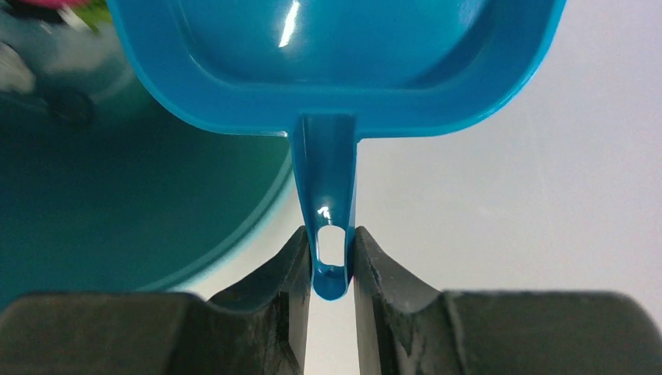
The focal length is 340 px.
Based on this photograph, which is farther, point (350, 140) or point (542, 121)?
point (542, 121)

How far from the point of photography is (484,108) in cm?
9.4

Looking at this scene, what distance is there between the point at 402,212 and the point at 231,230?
0.16 meters

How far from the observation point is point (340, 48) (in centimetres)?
10.9

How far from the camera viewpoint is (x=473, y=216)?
0.33m

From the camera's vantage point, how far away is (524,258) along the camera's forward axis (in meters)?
0.34

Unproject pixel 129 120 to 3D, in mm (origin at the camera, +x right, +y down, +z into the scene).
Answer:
(-209, -72, 342)

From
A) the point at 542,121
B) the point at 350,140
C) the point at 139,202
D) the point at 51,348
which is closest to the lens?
the point at 51,348

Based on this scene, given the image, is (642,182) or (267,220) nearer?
(267,220)

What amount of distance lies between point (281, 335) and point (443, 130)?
70 millimetres

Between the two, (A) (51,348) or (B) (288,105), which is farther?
(B) (288,105)

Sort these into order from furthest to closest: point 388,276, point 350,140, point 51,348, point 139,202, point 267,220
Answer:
point 139,202
point 267,220
point 350,140
point 388,276
point 51,348

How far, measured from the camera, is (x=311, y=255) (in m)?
0.12

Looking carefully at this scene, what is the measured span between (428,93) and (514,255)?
0.951ft

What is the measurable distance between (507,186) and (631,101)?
14.7cm

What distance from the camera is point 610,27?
0.32 m

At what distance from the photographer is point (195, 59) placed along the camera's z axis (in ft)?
0.36

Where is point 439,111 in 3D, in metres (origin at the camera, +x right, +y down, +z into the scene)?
(0.032, -0.024, 0.103)

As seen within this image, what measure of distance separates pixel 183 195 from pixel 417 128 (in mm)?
238

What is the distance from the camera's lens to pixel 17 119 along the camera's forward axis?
31.5 cm

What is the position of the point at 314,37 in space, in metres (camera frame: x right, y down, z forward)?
(-0.006, -0.049, 0.107)

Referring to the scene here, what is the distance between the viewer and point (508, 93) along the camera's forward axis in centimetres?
8.9
